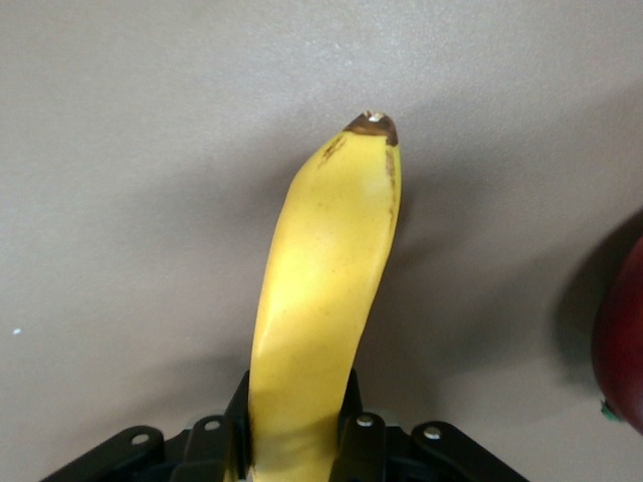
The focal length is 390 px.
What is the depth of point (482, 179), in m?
0.14
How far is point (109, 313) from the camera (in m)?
0.16
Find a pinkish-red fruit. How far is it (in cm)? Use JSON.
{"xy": [617, 336], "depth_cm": 11.8}
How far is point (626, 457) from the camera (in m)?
0.17
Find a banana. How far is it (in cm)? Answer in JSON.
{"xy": [338, 218], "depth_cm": 11.0}
